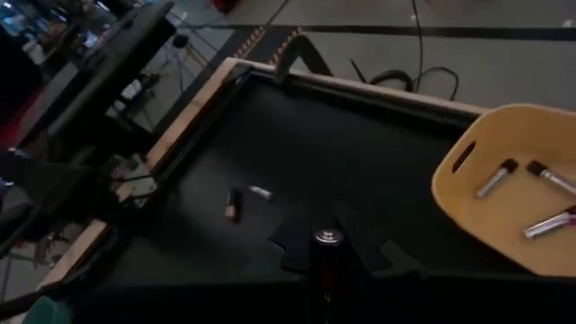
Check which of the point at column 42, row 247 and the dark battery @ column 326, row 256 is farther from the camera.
the point at column 42, row 247
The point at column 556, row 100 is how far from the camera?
approximately 108.0cm
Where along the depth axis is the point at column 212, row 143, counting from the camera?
approximately 55.0cm
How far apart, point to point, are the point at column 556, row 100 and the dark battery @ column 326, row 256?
approximately 142.1cm
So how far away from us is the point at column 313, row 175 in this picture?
approximately 37.9cm
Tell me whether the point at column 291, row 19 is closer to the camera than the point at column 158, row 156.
no
